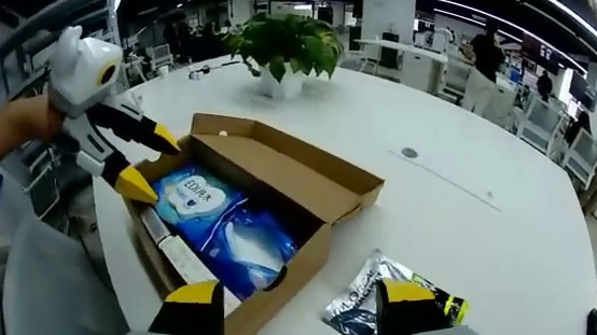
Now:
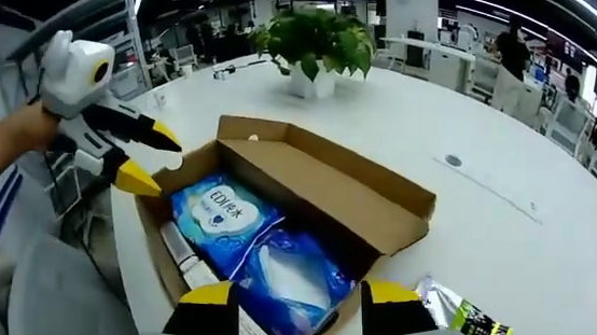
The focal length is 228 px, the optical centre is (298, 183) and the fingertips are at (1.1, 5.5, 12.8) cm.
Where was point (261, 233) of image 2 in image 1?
[227, 212]
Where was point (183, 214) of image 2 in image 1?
[161, 201]
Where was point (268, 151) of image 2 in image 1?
[236, 145]
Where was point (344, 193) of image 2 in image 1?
[300, 179]
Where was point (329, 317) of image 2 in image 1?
[279, 273]
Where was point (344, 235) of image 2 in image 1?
[296, 210]
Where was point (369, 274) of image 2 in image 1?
[313, 241]
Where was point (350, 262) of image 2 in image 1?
[298, 231]
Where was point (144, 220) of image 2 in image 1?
[130, 209]
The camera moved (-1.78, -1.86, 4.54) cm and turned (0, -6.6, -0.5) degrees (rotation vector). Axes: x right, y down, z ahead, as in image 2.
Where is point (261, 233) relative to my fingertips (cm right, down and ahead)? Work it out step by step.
Match in image 1: (227, 212)
Lens distortion: small
With the camera's turn undone = (227, 212) rotated by (0, 6.6, 0.5) degrees = (255, 211)
Shift in y = 211 - 233 = -22 px
Pixels from centre = 211 - 183 = 28 px
Depth = (focal length · move down - pixels from centre · move ahead) / shift = (228 · (-1.86) - 28 · 4.54) / (-22) = (-424.08 - 127.12) / (-22) = -551.2 / (-22) = 25.1 cm
Right of the camera ≈ -4.1 cm
Down from the camera ≈ 5.7 cm
Offset = (right, down, depth) - fingertips = (-4.1, 5.7, 25.1) - (1.1, 5.5, 12.8) = (-5.2, 0.2, 12.3) cm
Between the fingers? no
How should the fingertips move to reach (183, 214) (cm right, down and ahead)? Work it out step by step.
Match in image 1: (161, 201)
Lens distortion: too large to triangulate
Depth ≈ 29.7 cm
Right of the camera ≈ -16.6 cm
Down from the camera ≈ 4.5 cm
Offset = (right, down, depth) - fingertips = (-16.6, 4.5, 29.7) - (1.1, 5.5, 12.8) = (-17.7, -1.0, 16.9) cm
Between the fingers? no
